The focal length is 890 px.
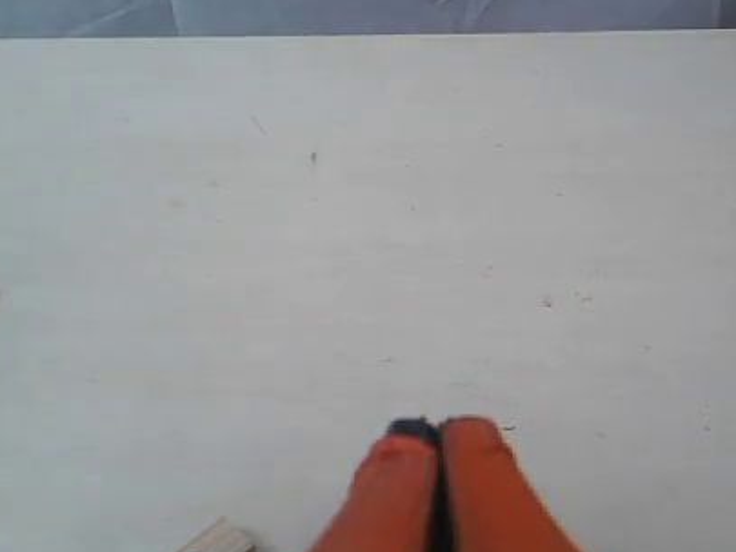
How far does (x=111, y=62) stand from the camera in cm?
65.0

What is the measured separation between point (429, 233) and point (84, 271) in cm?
17.1

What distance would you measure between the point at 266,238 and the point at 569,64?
0.878 ft

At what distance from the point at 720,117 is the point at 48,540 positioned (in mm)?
428

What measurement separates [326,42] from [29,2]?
0.327 m

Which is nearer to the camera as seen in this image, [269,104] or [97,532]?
[97,532]

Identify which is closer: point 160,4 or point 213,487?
point 213,487

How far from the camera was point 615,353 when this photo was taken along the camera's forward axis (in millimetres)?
378

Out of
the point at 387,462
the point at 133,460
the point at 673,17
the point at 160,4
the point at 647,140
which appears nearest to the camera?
the point at 387,462

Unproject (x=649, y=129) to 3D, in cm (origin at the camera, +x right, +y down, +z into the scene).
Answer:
(17.0, -8.8, 52.6)

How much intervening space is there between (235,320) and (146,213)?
11.0cm

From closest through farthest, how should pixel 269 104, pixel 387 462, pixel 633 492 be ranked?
pixel 387 462 < pixel 633 492 < pixel 269 104

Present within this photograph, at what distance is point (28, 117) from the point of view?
59.2cm

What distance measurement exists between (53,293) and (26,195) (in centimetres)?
9.8

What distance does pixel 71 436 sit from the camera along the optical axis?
0.369 m

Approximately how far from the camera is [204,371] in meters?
0.392

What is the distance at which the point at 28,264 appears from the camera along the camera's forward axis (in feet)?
1.524

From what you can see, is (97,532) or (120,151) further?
(120,151)

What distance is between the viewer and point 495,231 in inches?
17.95

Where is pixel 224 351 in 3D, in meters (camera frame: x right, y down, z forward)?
(-0.062, 0.033, 0.400)

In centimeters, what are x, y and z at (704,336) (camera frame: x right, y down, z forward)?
(14.7, 2.7, 38.2)

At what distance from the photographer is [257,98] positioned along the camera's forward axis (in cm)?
59.3

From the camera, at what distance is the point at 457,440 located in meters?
0.109
